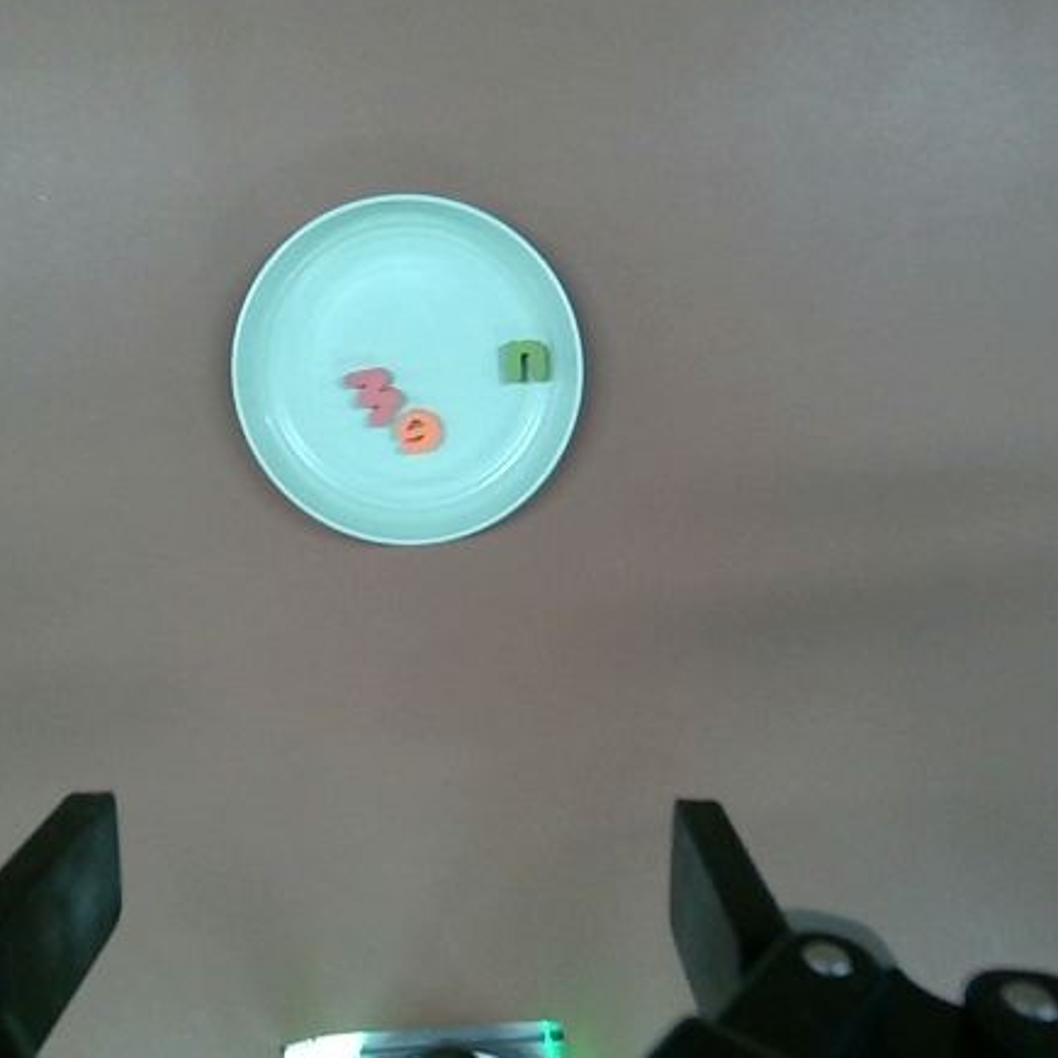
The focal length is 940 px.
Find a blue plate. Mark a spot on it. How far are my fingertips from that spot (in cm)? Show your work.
Where the fingertips would meet: pixel (403, 820), depth ≈ 16.4 cm
Blue plate: pixel (407, 285), depth ≈ 54.0 cm
Forward = object depth - fingertip depth = 54.0 - 16.4 = 37.6 cm
Right of the fingertips ≈ -2.3 cm
Down from the fingertips ≈ -17.0 cm
Distance = √(forward² + right² + down²) = √(37.6² + (-2.3)² + (-17.0)²) = 41.3 cm
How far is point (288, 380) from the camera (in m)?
0.55
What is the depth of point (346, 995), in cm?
64.6
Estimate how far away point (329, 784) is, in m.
0.61
